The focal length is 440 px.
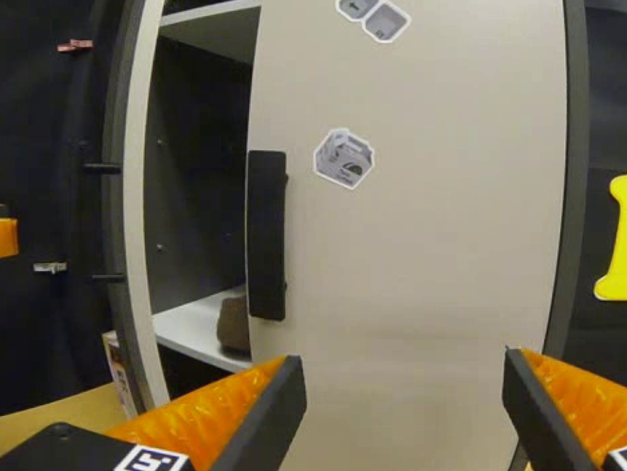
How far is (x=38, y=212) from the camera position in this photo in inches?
36.71

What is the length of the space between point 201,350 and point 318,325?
0.23 m

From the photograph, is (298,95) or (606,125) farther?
(606,125)

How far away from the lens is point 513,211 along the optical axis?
281mm

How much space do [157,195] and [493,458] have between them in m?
0.55

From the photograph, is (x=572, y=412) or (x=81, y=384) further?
(x=81, y=384)

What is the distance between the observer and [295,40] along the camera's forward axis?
297 mm

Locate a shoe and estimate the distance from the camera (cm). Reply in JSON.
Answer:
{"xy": [232, 321], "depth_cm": 48.5}

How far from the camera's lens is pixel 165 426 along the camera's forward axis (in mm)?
103

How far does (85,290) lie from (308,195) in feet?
3.30

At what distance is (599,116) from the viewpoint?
716mm

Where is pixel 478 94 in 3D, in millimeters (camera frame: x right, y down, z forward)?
(115, -112, 270)

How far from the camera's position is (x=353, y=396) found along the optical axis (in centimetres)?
35.1

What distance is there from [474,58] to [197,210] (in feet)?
1.67

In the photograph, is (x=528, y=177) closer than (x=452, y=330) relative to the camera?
Yes

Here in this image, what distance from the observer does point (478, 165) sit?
28.1 centimetres

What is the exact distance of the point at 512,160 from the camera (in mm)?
274

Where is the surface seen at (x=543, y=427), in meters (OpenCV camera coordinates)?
(0.057, 0.063, 0.094)
